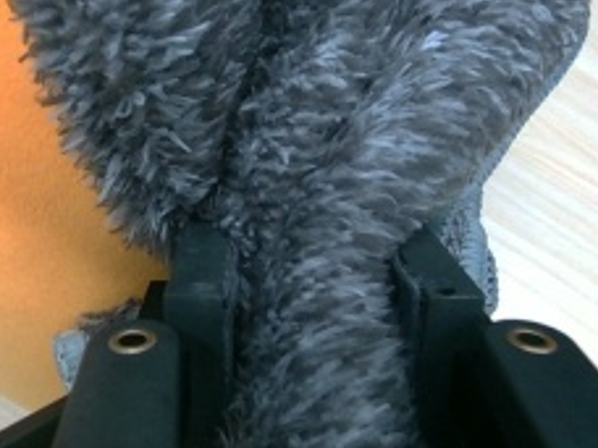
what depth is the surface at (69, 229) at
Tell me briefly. 92 mm, roughly.
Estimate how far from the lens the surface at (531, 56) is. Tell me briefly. 86 mm or so.
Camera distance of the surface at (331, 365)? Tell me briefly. 76 mm or so.
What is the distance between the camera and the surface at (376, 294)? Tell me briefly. I'd say 81 mm.
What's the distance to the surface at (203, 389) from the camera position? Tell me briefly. That's 75 mm.
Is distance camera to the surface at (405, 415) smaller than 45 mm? No
